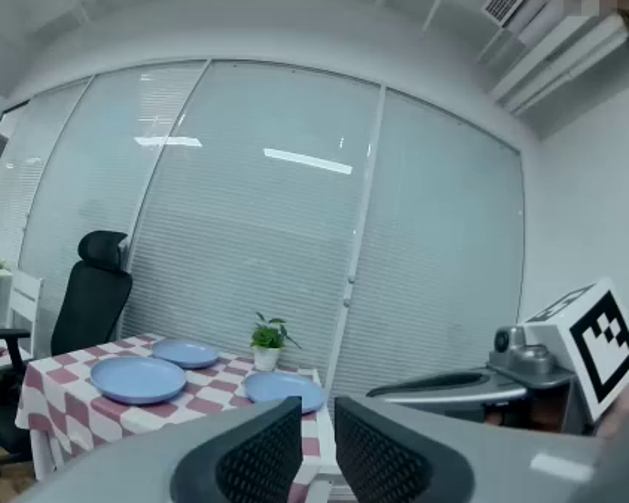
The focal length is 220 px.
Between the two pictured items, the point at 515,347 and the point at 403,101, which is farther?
the point at 403,101

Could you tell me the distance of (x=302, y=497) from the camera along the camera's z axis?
283 mm

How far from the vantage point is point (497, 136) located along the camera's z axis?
50.07 inches

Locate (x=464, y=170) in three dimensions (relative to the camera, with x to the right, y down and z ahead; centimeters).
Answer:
(88.8, -51.4, 118.9)

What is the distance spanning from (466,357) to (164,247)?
1.662 meters

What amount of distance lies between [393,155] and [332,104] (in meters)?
0.450

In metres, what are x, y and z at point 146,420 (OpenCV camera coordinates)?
(-0.346, 0.324, 0.310)

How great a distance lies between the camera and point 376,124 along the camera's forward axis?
119.0cm

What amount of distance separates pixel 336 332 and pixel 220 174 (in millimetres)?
946

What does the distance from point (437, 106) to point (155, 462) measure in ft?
5.858

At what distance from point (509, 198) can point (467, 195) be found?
0.376 meters

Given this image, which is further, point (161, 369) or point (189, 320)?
point (189, 320)

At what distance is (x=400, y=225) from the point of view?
108.3cm

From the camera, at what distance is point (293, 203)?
42.14 inches

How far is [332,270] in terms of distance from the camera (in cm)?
102.4

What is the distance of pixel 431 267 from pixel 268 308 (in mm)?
828

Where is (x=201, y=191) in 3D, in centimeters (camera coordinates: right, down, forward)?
(-55.4, -30.9, 105.2)

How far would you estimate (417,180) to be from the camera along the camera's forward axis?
114.1 centimetres

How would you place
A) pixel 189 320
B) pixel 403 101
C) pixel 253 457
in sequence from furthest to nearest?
pixel 403 101 > pixel 189 320 > pixel 253 457

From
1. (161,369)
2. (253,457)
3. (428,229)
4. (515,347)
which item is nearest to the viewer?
(253,457)

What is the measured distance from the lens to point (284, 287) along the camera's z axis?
995 millimetres

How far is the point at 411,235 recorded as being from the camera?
1.077 m

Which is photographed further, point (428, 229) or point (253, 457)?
point (428, 229)
